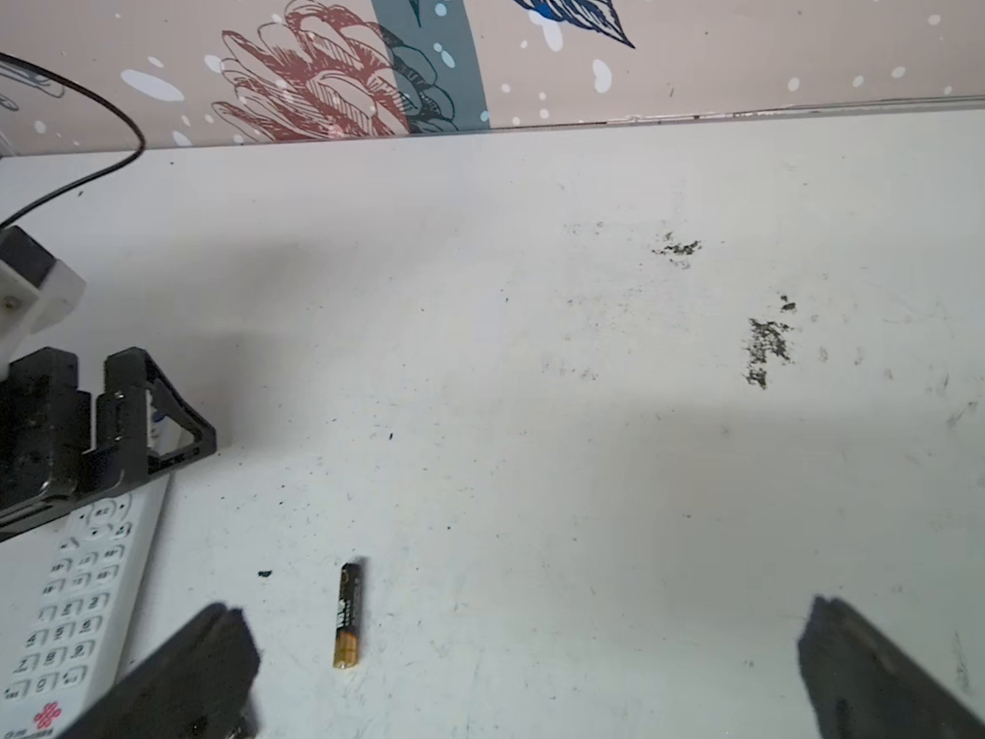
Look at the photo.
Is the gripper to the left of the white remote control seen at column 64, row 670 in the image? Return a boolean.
False
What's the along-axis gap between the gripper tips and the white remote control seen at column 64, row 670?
12.6 cm.
